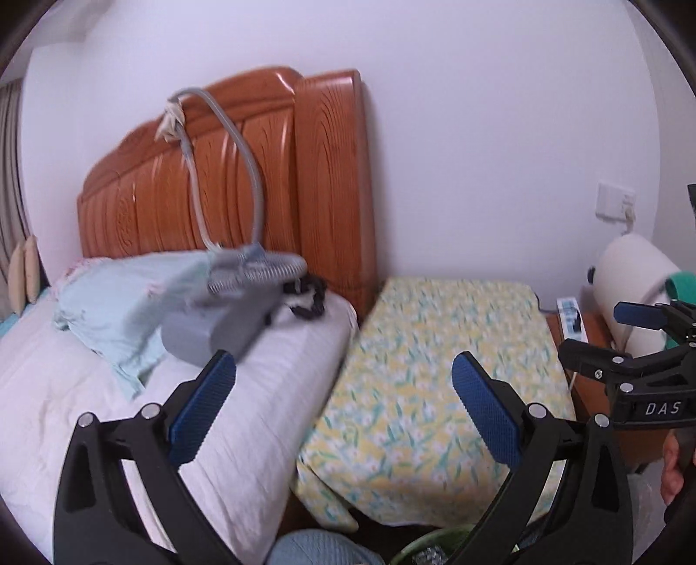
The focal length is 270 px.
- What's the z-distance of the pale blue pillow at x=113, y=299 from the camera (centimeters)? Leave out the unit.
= 42.8
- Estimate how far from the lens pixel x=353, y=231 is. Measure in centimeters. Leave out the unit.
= 54.9
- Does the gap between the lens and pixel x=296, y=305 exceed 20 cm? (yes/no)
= Yes
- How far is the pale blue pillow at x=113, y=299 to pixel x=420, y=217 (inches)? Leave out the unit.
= 29.8
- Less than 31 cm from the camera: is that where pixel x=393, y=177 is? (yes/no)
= No
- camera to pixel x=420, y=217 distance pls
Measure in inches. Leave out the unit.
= 25.2
